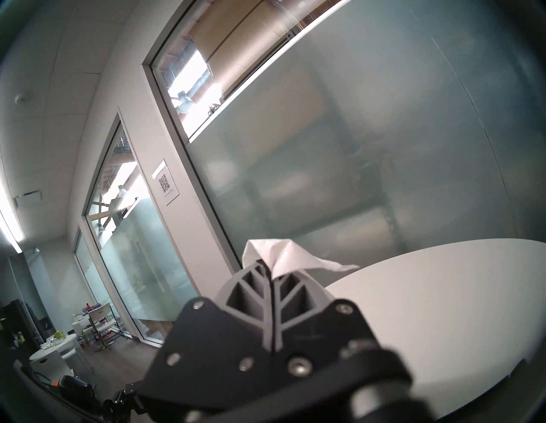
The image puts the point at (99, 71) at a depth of 1.58 m.
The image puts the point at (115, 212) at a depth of 2.50 m.
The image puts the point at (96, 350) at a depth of 3.54 m.
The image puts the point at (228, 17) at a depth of 0.98 m.
